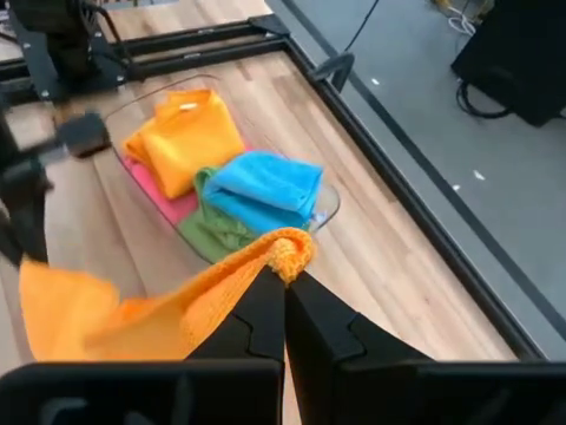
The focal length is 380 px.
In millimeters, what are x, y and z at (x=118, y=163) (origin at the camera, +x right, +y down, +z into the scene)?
(-227, -68, 512)

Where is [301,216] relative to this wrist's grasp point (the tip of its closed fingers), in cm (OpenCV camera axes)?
(1.6, -1.5, 28.3)

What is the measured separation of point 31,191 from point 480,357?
0.53 metres

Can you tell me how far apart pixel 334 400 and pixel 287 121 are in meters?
0.59

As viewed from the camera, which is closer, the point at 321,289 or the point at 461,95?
the point at 321,289

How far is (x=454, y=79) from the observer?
227.2cm

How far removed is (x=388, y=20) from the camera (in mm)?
2461

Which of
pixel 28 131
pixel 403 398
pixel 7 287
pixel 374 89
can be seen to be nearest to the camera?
pixel 403 398

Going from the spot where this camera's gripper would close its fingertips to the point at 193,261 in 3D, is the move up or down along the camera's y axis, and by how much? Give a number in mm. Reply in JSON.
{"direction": "down", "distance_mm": 41}

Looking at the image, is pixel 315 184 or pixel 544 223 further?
pixel 544 223

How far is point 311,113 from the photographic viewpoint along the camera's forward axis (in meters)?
0.65

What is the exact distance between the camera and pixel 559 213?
1899 mm

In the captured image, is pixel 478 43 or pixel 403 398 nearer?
pixel 403 398

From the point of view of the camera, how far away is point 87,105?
0.55 metres

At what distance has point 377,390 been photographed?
49mm

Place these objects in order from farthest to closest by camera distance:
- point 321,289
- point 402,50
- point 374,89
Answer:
point 402,50
point 374,89
point 321,289

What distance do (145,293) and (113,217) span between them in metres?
0.11

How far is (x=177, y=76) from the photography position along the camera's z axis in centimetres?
62.1

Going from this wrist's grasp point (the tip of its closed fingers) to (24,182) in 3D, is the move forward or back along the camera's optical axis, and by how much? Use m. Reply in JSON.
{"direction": "forward", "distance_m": 0.141}

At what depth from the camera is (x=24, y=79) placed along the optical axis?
535 mm

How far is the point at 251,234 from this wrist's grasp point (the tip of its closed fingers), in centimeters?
27.9

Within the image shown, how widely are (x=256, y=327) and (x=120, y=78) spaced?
1.971 ft

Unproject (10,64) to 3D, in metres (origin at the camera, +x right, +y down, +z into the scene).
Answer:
(-0.408, -0.222, 0.538)

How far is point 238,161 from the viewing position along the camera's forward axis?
16.32 inches

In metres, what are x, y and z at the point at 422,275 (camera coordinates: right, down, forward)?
(0.189, 0.086, 0.538)

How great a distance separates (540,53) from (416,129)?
68.1cm

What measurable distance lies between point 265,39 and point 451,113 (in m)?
1.69
